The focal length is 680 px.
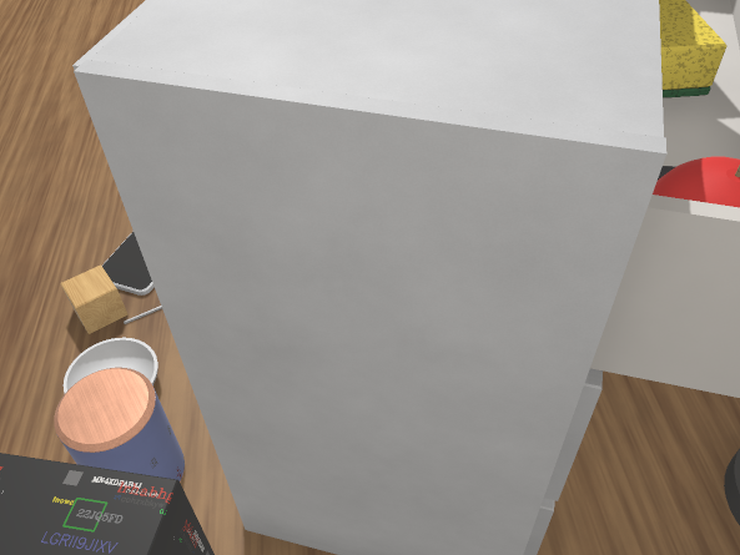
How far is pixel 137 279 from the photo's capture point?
74.4 cm

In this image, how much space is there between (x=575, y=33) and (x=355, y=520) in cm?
35.9

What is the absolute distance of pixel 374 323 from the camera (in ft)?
1.04

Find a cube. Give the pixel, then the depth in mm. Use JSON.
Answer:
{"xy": [94, 298], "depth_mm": 680}

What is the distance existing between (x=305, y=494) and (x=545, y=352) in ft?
0.81

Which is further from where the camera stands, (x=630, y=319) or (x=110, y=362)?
(x=110, y=362)

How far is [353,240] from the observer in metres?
0.28

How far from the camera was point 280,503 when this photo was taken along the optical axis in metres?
0.50

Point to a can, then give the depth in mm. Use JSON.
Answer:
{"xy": [119, 425], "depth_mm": 502}

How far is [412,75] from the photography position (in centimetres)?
25.1

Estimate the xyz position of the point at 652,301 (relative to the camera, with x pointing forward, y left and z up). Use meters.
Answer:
(0.281, -0.117, -0.010)

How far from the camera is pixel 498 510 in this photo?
0.42 meters

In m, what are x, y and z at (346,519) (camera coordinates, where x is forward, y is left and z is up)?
(0.488, 0.017, -0.173)

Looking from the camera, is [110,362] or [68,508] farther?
[110,362]

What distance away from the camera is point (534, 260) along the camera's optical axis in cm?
26.2

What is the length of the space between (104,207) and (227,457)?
486 millimetres

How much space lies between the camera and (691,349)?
0.29 m

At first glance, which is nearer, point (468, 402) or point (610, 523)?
point (468, 402)

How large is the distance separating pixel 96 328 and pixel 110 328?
0.043 feet
